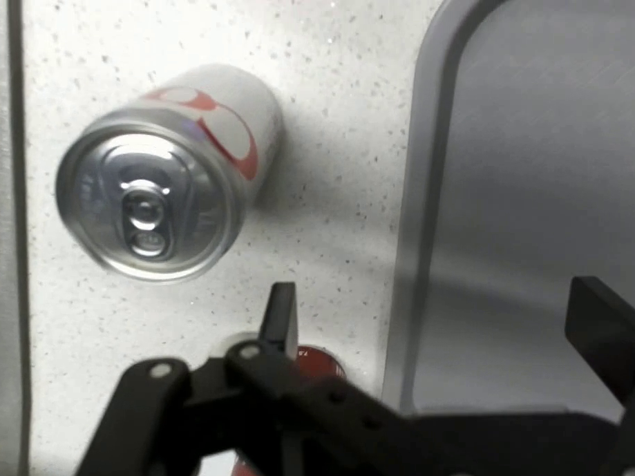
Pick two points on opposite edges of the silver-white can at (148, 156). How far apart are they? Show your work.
Actual size ≈ 5.1 cm
Edges: (87, 127), (247, 204)
Size in pixels = √((247 − 87)² + (204 − 127)²) = 178 px
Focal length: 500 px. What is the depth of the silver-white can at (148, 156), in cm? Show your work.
Depth = focal length × actual size ÷ size in pixels = 500 × 5.1 ÷ 178 = 14.3 cm
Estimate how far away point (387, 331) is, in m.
0.302
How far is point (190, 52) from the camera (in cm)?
23.1
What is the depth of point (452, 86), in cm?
22.7
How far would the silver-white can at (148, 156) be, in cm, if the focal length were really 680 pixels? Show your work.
Depth = focal length × actual size ÷ size in pixels = 680 × 5.1 ÷ 178 = 19.5 cm
